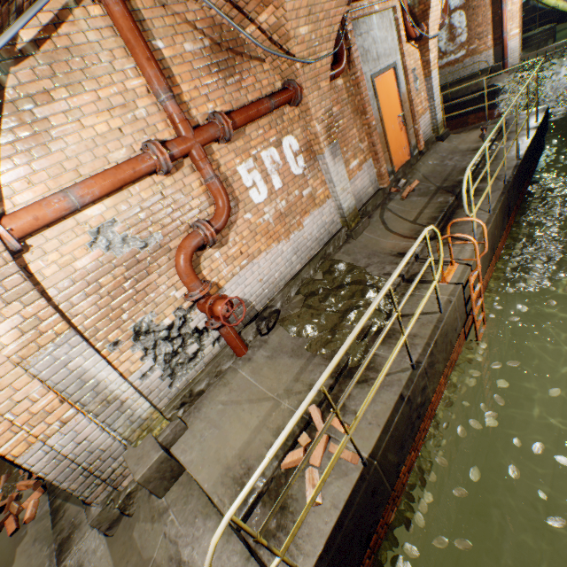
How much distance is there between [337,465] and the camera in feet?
9.55

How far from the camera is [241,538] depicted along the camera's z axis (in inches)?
102

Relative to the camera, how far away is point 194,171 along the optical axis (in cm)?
366

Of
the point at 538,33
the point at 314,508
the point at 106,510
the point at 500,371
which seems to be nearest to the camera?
the point at 314,508

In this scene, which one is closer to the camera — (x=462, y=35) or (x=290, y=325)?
(x=290, y=325)

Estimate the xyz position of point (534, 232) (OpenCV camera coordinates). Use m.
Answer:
(8.26, -1.67, 9.32)

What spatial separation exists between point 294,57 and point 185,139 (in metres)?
2.12

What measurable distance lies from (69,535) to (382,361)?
15.1 feet

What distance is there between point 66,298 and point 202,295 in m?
1.37

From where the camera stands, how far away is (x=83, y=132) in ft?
9.35

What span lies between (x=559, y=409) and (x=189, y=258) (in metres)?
8.64

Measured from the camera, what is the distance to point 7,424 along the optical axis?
2697mm

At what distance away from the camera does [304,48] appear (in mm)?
4059

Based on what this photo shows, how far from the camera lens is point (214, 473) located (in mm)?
3229

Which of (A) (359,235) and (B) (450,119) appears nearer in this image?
(A) (359,235)

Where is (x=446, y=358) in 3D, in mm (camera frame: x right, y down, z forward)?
(2320, 1062, 4023)

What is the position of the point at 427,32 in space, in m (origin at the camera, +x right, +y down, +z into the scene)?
(3.61, -6.30, 7.11)

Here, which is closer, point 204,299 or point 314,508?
point 314,508

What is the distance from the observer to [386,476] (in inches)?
118

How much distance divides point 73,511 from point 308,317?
423 centimetres

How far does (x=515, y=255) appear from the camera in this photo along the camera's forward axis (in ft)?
23.9

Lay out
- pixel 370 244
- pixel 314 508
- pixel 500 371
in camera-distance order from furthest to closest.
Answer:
1. pixel 500 371
2. pixel 370 244
3. pixel 314 508

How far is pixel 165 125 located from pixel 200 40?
1249 millimetres
